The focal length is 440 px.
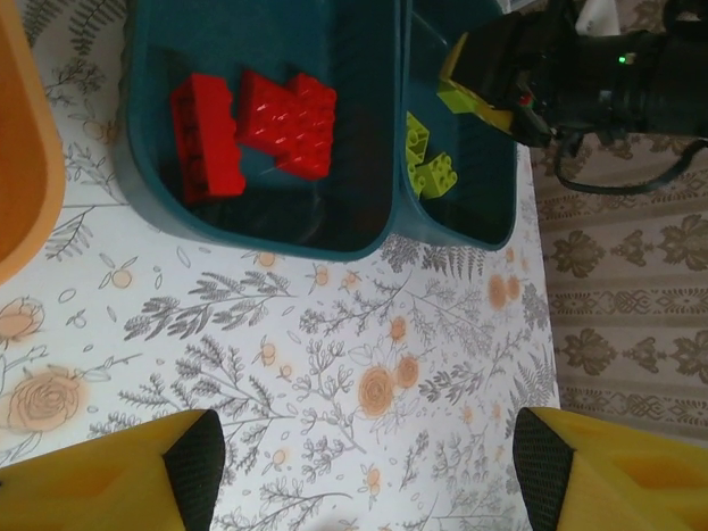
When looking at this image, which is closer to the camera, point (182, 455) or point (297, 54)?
point (182, 455)

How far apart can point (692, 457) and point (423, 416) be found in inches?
13.41

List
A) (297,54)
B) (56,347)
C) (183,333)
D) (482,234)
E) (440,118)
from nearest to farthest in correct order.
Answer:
(56,347) → (183,333) → (297,54) → (482,234) → (440,118)

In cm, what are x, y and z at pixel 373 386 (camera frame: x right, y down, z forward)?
(1.5, 9.6, 35.0)

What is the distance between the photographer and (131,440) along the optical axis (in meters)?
0.08

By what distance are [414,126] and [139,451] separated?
13.74 inches

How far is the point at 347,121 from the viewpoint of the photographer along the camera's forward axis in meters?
0.32

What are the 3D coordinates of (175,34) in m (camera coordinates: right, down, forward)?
(-0.104, -0.135, 0.259)

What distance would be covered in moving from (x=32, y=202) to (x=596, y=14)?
0.34m

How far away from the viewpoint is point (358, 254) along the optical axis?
255 mm

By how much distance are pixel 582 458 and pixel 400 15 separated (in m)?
0.32

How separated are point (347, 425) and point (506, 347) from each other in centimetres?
25.0

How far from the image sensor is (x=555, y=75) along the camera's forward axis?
276mm

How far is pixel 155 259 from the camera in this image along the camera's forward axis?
0.797 feet

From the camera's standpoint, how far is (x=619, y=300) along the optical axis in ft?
1.94

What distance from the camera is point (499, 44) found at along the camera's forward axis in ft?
0.96

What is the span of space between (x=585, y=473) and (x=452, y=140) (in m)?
0.42

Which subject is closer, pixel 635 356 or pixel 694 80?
pixel 694 80

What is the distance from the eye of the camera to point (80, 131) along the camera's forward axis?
0.729 ft

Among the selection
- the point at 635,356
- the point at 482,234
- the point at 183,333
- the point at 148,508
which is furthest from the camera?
the point at 635,356

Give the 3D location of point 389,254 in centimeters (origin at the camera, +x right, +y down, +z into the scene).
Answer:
(3.0, -1.0, 37.7)

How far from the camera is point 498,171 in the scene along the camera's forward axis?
0.42 meters

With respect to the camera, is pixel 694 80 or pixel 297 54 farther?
pixel 297 54
